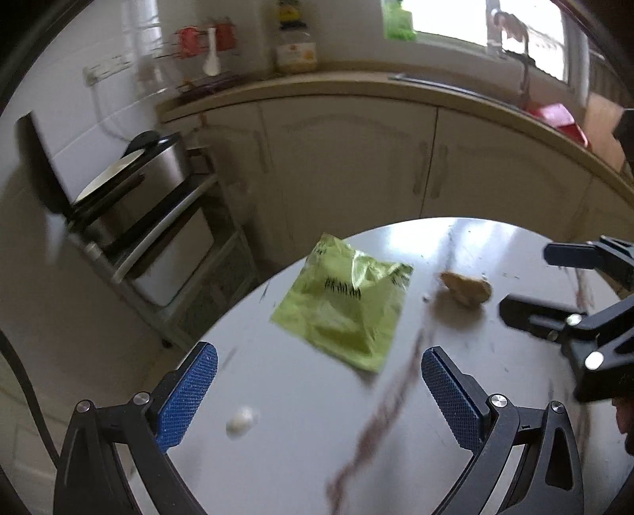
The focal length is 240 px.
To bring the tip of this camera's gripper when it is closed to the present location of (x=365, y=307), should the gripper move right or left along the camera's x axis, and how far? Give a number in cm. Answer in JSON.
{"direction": "right", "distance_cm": 3.5}

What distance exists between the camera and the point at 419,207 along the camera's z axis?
1.960ft

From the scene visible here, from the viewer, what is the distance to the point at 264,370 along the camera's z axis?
17.3cm

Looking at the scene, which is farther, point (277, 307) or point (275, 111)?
point (275, 111)

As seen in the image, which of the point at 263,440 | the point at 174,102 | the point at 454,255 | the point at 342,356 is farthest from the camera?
the point at 174,102

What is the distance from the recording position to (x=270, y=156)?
25.72 inches

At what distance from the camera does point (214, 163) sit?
0.665 meters

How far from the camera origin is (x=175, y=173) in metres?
0.545

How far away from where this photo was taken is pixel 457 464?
11.5 centimetres

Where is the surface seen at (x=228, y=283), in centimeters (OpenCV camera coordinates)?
(-31.9, 2.1, 87.2)

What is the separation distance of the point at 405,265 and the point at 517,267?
13.5 cm

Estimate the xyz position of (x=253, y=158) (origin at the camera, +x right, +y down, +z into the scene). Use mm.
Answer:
(-188, -354, 676)

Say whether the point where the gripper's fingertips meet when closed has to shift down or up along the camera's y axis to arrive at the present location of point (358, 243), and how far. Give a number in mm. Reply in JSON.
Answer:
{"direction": "up", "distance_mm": 68}

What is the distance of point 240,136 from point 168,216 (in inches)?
12.05

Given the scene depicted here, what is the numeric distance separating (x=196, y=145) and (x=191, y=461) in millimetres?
877

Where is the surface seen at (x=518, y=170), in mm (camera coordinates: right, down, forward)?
(454, -240, 393)

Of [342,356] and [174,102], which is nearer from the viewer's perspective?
[342,356]

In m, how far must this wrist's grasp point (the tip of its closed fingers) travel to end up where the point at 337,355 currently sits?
0.053

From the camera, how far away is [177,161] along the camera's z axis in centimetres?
53.9

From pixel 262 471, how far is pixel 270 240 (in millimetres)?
867

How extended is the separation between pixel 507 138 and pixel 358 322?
0.524m

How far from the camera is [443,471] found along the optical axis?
0.114 m

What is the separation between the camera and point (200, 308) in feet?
2.529

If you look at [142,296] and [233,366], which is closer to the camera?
[233,366]

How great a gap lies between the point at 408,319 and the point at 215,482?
0.628 feet

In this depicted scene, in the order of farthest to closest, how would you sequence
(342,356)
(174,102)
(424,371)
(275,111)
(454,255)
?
(174,102) → (275,111) → (454,255) → (342,356) → (424,371)

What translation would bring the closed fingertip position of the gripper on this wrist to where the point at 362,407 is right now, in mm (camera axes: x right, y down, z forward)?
(31, 52, 21)
